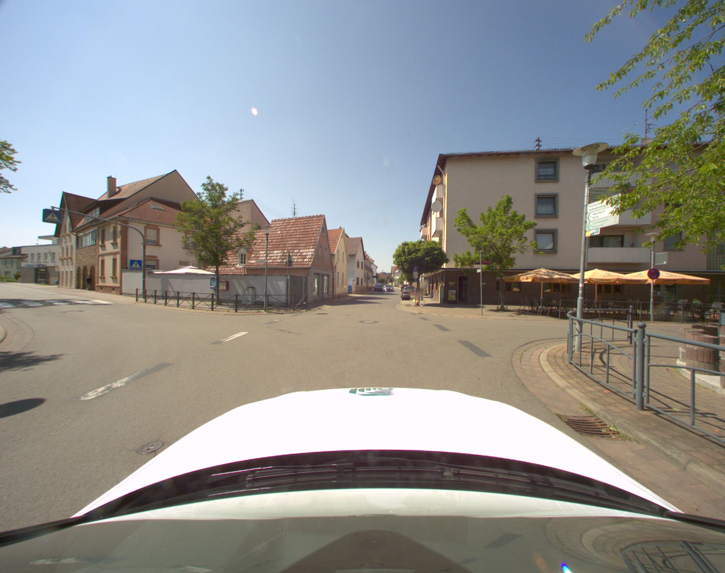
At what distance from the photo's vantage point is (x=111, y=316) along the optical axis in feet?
38.9

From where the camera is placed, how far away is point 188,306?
1663 centimetres

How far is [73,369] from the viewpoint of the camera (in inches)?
195

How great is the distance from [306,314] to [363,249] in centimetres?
3460

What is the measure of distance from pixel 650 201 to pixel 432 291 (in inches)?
1080

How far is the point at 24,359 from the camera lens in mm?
5637

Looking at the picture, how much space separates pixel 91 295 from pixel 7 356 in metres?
26.9

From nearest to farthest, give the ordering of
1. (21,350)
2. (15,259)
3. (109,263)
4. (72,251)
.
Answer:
1. (21,350)
2. (109,263)
3. (72,251)
4. (15,259)

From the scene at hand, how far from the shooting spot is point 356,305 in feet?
66.3

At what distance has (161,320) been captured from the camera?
36.1 ft

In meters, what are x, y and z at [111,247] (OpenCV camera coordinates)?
(-25.03, -3.63, 26.53)

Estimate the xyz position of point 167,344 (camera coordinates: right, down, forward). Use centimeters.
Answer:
(-503, 148, 681)

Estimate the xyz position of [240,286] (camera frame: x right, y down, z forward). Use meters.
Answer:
(-8.44, 0.12, 18.01)

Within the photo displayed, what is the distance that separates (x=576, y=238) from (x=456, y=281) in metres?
9.81

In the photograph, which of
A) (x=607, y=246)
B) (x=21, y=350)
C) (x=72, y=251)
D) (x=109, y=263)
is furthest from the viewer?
(x=72, y=251)

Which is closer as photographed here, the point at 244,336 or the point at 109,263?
the point at 244,336

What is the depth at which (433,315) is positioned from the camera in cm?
1592

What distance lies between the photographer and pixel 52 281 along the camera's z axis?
4521 cm

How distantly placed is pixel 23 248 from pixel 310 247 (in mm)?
76409

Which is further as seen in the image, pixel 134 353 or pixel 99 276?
pixel 99 276

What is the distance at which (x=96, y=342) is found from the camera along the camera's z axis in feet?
23.4

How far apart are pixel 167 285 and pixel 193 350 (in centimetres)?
1873
